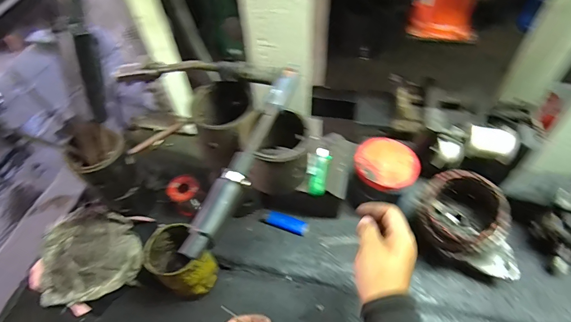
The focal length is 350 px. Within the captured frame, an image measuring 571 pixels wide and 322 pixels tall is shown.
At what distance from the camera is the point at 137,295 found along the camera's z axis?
0.561 meters

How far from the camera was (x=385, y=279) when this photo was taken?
0.365 m

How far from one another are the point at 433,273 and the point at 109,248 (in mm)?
519

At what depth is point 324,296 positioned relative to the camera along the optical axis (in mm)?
540

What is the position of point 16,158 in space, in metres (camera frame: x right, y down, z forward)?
(-1.643, -0.012, 2.169)

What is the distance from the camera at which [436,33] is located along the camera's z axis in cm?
72.5

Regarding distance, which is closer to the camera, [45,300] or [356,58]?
[45,300]

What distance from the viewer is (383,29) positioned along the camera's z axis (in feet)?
6.648

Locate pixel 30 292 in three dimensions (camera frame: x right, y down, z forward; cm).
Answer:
(-40.4, 20.8, 56.3)

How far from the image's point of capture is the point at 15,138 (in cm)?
228.8

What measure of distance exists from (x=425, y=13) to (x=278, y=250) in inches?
21.57

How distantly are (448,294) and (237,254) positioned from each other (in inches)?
13.19

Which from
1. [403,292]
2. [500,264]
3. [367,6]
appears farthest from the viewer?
[367,6]

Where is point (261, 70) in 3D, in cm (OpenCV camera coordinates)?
(-3.2, -11.9, 46.5)

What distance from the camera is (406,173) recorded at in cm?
54.7

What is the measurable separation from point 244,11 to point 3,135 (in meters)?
2.407

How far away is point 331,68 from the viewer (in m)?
2.268

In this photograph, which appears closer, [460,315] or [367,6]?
[460,315]

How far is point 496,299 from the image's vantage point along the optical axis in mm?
530

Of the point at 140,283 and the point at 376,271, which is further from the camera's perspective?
the point at 140,283

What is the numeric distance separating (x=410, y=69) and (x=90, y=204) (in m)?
1.940

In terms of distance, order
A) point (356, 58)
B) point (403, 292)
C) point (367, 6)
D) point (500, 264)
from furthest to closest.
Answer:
point (356, 58) → point (367, 6) → point (500, 264) → point (403, 292)

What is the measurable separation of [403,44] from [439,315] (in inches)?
71.52
